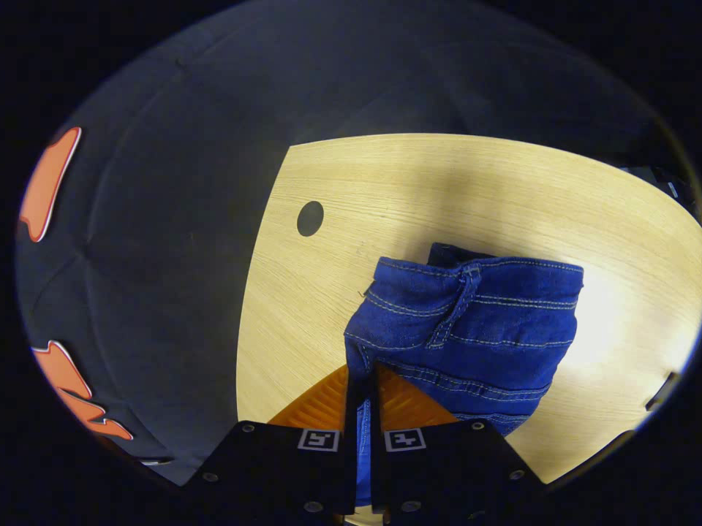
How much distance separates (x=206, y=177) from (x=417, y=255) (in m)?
0.284

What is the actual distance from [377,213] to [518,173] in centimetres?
15.4

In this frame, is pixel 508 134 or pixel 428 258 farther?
pixel 508 134

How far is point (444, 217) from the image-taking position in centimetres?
20.0

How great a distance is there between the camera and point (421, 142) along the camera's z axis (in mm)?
223

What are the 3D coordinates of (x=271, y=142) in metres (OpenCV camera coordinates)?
(-0.129, -0.220, 0.316)

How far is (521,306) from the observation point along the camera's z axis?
0.455ft

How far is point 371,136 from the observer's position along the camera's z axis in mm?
269

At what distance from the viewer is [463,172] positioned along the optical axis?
0.192 meters

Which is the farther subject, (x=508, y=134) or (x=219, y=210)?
(x=508, y=134)

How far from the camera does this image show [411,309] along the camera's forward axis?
156mm

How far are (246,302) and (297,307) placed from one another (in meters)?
0.146

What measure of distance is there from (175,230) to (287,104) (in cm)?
27.8

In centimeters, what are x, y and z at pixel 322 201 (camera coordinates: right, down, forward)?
(-3.8, -9.1, 29.7)

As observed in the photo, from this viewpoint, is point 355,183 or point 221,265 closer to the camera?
point 355,183

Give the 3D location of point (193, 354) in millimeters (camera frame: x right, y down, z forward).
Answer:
(-265, 170, 296)

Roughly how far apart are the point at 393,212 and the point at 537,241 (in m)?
0.144

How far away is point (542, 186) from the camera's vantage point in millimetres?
143

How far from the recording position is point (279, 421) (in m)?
0.074

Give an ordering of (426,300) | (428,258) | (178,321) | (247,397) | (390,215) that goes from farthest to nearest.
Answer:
(247,397) > (178,321) > (390,215) > (428,258) > (426,300)

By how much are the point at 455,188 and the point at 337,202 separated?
0.143 m

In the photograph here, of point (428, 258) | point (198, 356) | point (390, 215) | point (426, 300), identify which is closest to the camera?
point (426, 300)

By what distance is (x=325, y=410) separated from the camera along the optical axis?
86 millimetres
